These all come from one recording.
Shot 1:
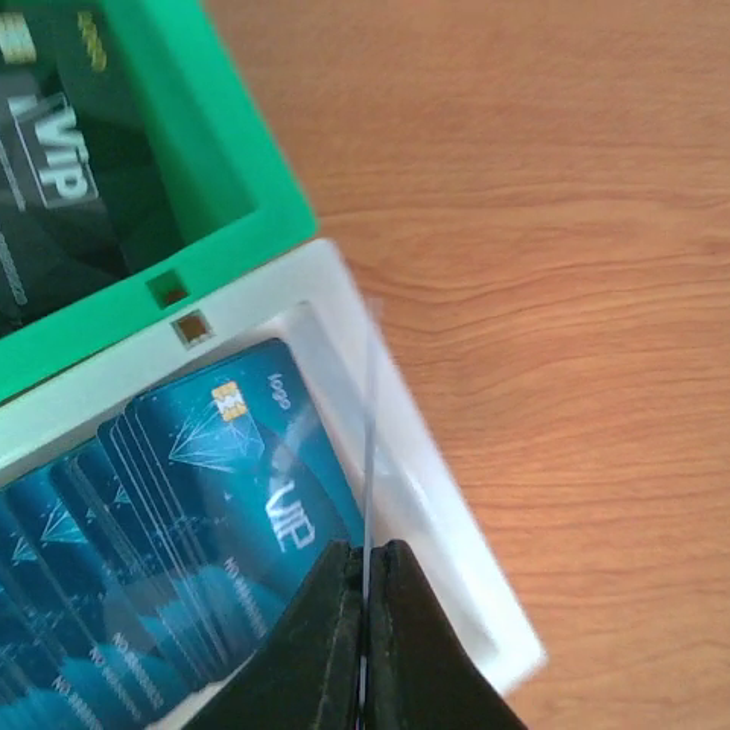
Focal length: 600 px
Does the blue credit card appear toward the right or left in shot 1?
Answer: Left
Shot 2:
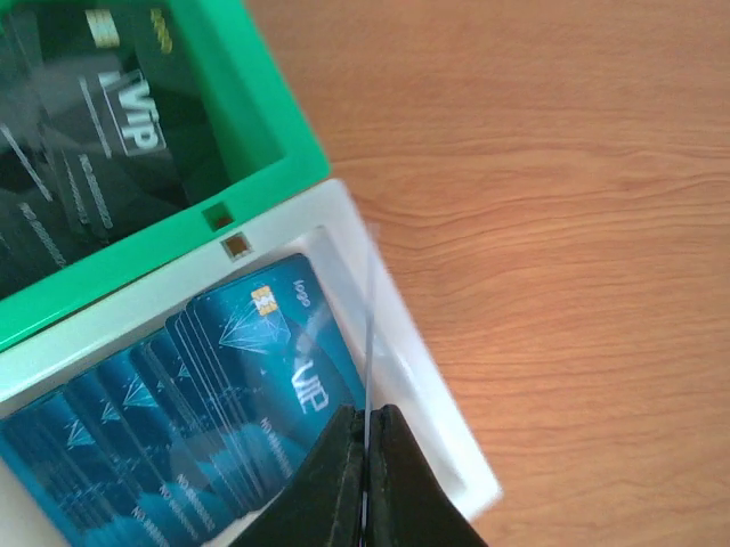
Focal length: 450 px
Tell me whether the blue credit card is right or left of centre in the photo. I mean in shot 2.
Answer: Left
